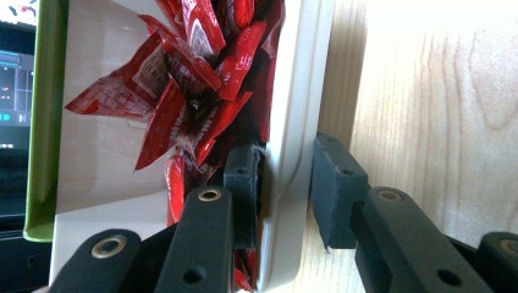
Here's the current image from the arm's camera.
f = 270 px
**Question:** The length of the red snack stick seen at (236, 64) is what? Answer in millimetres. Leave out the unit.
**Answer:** 29

